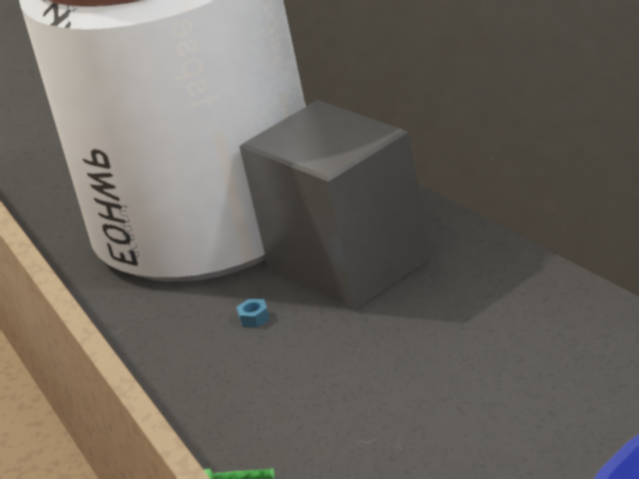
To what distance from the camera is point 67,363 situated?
503 mm

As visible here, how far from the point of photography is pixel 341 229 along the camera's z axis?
0.577 m

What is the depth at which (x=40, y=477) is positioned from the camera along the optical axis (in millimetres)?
542

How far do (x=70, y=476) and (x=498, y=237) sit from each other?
17.6cm

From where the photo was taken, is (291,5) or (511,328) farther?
(291,5)

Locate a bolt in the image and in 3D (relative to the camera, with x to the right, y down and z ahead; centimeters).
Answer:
(242, 475), at (-2.3, 7.0, 52.5)

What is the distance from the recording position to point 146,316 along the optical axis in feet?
2.018

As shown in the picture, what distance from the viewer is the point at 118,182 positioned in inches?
23.90

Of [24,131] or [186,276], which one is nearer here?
[186,276]

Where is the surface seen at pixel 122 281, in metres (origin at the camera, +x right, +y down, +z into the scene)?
(-0.072, 0.015, 0.638)

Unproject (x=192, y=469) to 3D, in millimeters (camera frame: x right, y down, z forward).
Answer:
(-30, 54, 413)

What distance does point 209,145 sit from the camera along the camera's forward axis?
597mm

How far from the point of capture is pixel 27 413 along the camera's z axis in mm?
572

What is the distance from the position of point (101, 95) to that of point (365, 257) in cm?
10.4

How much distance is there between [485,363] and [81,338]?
0.144 metres

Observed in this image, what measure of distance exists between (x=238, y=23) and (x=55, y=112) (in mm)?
77

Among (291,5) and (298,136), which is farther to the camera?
(291,5)

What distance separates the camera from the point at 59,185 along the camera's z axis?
71.1 cm
